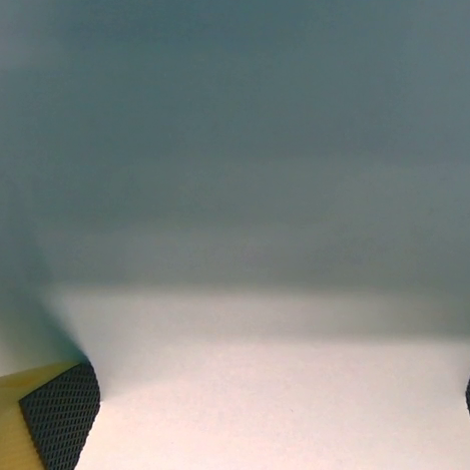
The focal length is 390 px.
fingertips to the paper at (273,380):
0.2 centimeters.
